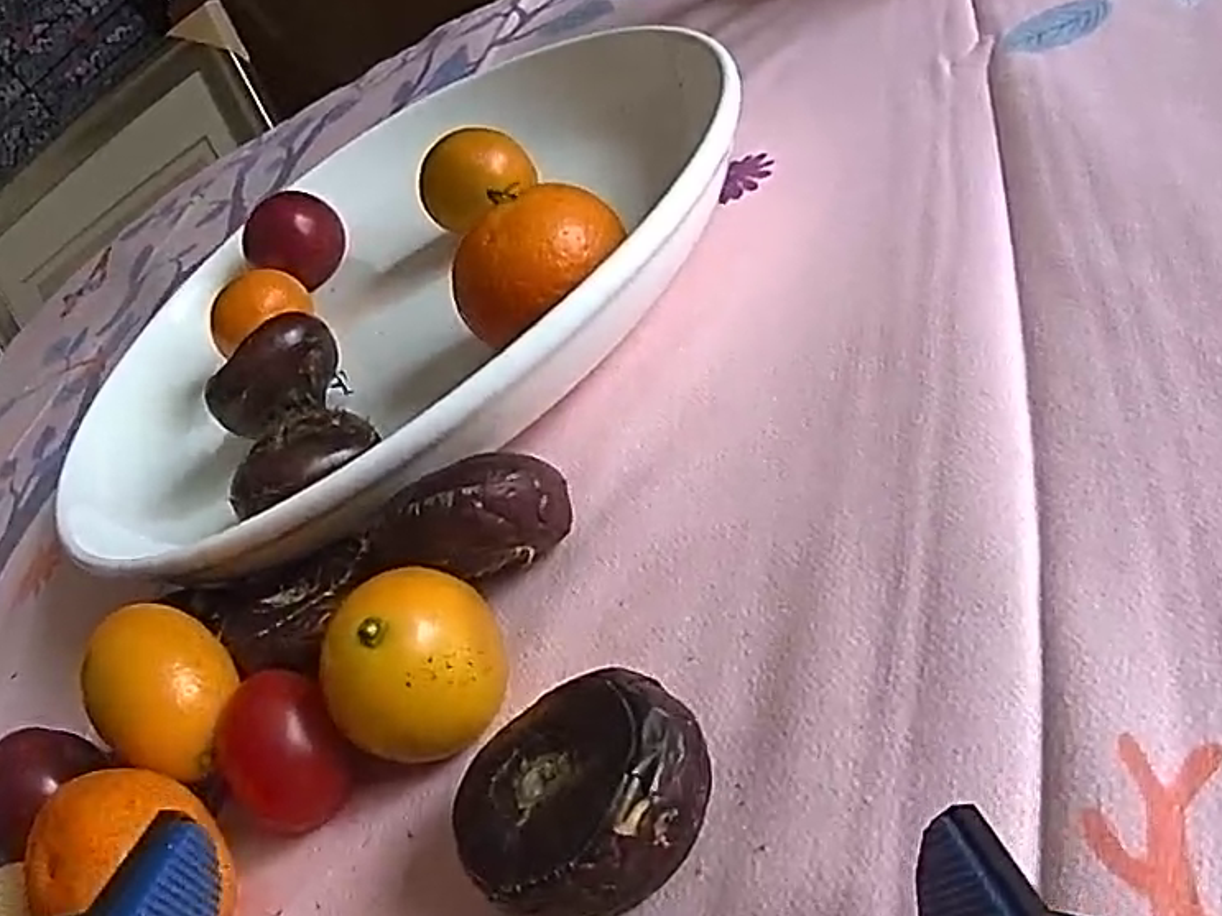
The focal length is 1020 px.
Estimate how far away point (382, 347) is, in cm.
31.2
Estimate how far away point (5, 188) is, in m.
1.323
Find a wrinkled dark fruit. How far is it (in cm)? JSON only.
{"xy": [579, 806], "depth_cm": 14.7}
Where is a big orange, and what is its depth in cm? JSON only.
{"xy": [543, 242], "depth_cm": 22.6}
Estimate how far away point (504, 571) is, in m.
0.221
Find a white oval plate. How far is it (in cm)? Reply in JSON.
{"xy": [634, 115], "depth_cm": 32.0}
